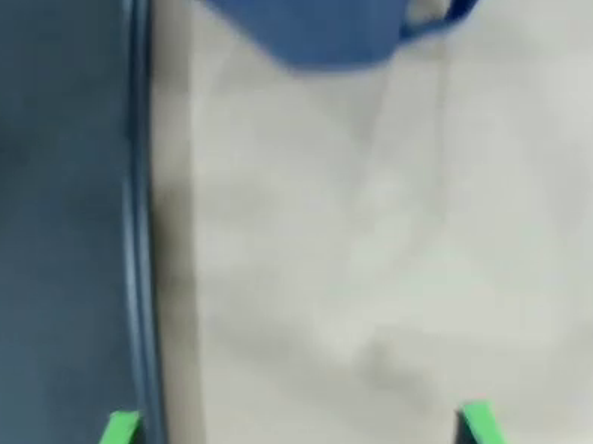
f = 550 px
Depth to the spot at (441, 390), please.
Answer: About 20.0 cm
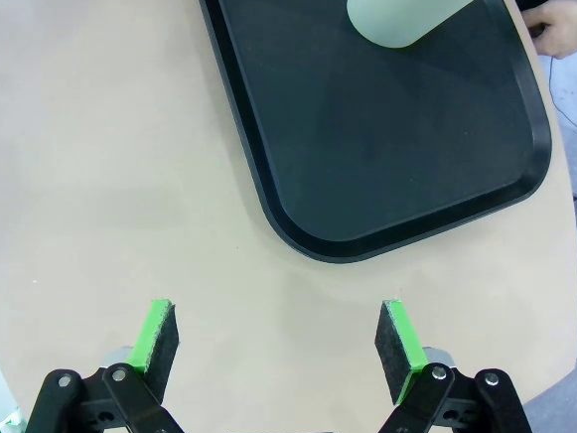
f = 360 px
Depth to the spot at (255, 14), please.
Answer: About 25.0 cm
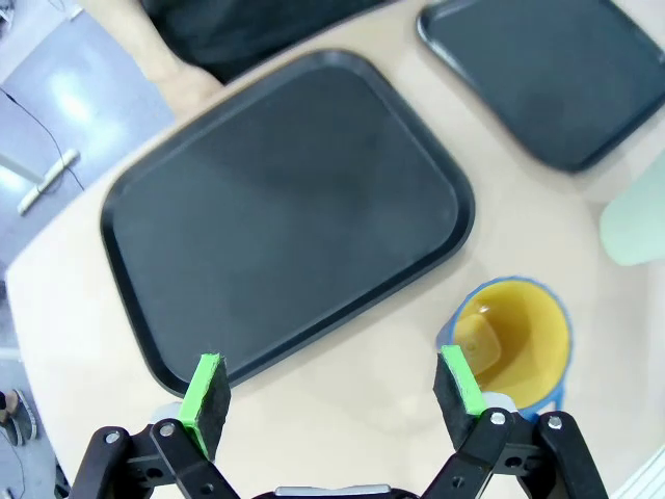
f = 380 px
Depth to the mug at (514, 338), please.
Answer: About 26.4 cm
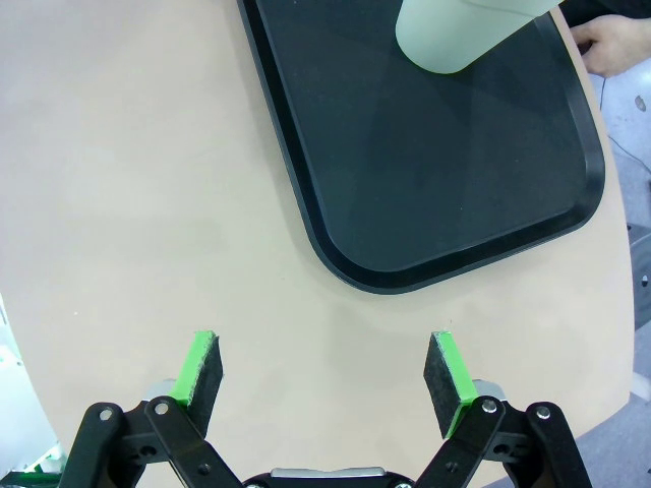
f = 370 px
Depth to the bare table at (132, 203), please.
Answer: About 25.8 cm
